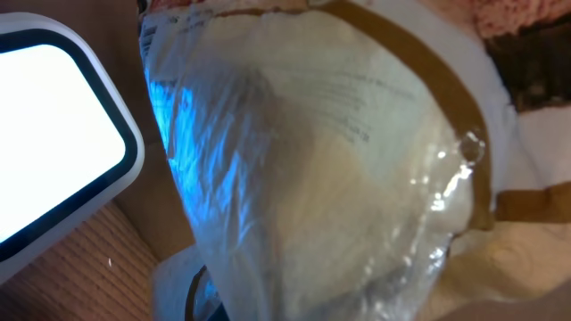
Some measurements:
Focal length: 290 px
**Question:** Estimate the camera's range to point (102, 307). Report lengths in millimetres.
**Answer:** About 202 millimeters

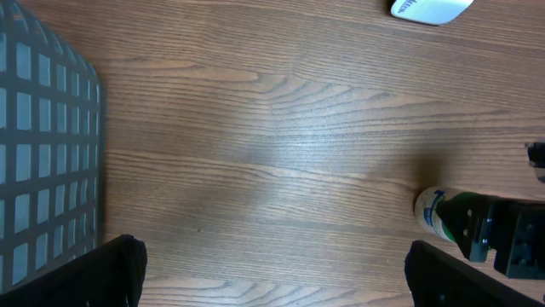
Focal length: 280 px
**Question:** Estimate the camera's range to point (337, 291). Report lengths in millimetres.
**Answer:** About 390 millimeters

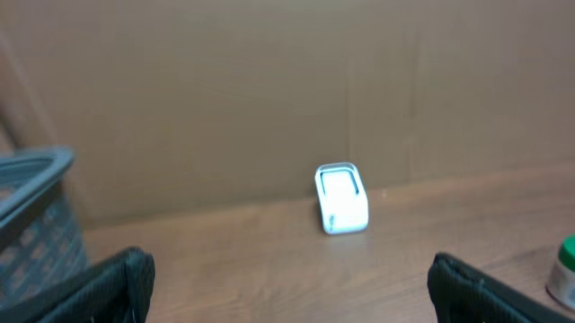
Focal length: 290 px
**Question:** Estimate the camera's range to point (488, 53). Report lengths in millimetres.
**Answer:** About 600 millimeters

